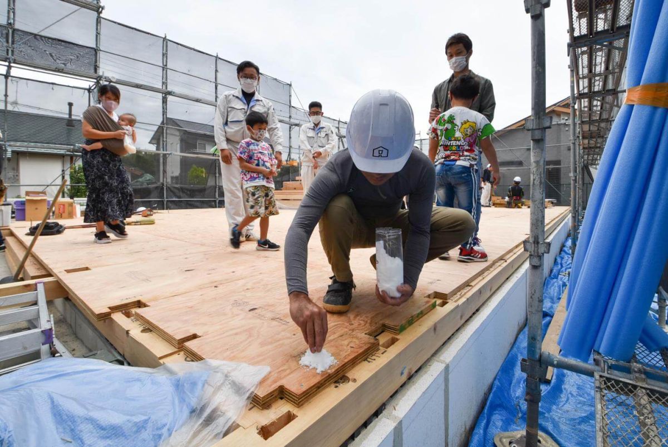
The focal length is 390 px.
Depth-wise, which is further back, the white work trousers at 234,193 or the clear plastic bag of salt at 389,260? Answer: The white work trousers.
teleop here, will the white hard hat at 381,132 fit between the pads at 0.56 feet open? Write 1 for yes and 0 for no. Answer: 0
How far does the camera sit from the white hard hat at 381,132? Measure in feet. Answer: Around 4 feet.
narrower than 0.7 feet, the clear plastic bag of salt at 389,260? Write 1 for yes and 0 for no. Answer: 1
